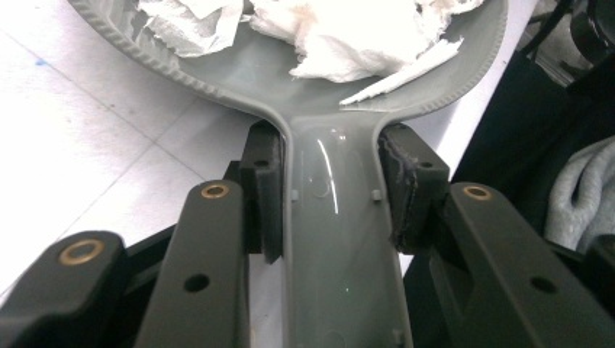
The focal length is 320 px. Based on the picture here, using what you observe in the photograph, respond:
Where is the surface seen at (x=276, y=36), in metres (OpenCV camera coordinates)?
(-0.013, -0.056, 0.128)

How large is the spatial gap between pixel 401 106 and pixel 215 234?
84 mm

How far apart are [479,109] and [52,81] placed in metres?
0.18

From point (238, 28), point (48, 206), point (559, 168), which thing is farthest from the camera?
point (559, 168)

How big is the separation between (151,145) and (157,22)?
4.3cm

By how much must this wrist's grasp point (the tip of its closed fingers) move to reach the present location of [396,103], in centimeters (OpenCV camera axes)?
(3.0, -2.3, 1.4)

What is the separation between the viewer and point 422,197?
0.08 meters

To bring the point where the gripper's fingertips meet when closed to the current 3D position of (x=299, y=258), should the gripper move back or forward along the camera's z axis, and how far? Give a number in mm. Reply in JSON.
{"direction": "back", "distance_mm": 22}

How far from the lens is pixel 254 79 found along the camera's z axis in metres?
0.12

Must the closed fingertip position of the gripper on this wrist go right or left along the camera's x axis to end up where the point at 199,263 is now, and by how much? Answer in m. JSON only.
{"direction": "left", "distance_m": 0.024}

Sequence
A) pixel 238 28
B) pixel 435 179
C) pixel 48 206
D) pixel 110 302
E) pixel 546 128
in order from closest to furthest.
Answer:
pixel 110 302 → pixel 435 179 → pixel 48 206 → pixel 238 28 → pixel 546 128

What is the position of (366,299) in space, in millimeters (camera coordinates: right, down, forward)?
(15, 33, 82)

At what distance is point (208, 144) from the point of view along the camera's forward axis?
0.12 metres

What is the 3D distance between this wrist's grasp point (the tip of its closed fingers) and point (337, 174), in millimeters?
13

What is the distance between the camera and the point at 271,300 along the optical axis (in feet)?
0.36

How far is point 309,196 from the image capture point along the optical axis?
0.09 meters

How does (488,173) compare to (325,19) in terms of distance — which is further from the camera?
(488,173)

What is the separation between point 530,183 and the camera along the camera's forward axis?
26.5 cm

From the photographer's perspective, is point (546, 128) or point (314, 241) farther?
point (546, 128)

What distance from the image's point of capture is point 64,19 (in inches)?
4.72

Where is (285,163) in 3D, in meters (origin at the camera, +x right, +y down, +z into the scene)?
(-0.007, -0.003, 0.094)

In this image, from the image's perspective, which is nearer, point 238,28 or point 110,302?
point 110,302

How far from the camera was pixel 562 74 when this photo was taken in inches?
49.97

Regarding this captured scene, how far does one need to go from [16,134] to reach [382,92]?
0.430 ft

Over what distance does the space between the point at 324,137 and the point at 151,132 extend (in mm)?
65

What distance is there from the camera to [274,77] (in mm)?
126
